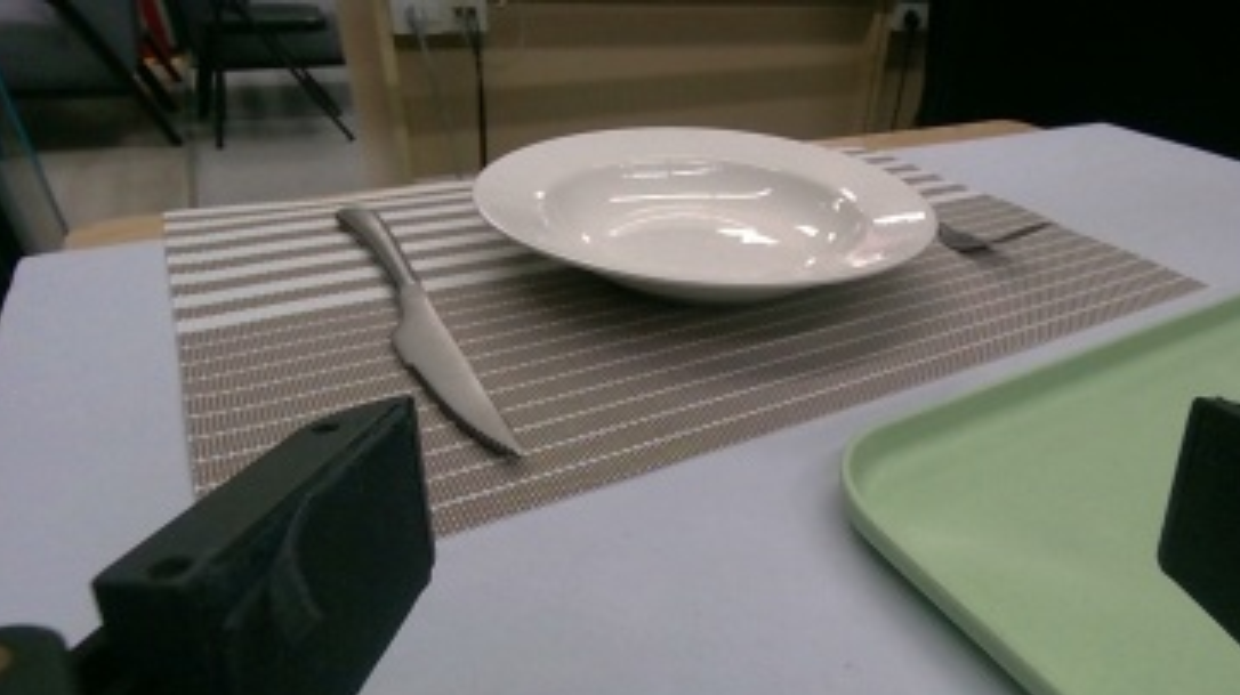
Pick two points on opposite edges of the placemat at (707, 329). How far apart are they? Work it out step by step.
Actual size ≈ 46.3 cm
Edges: (184, 386), (1186, 277)
Apparent size = √((1186 - 184)² + (386 - 277)²) = 1008 px
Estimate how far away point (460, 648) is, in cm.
17.4
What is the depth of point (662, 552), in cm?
20.4
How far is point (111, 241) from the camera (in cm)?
37.0
